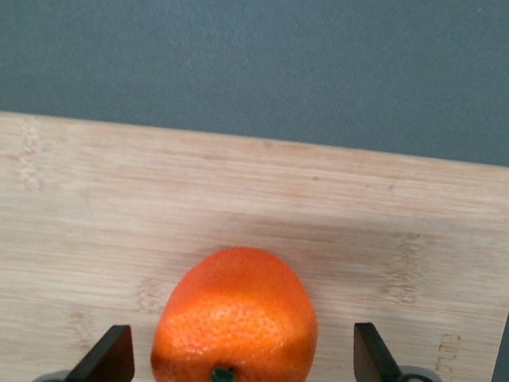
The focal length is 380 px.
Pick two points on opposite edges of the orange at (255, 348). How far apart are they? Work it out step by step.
True size ≈ 6.0 cm
Opposite edges: (165, 306), (307, 372)
Size in the image = √((307 − 165)² + (372 − 306)²) = 157 px
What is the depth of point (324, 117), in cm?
18.4
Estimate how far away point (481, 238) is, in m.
0.181
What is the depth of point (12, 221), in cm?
18.5
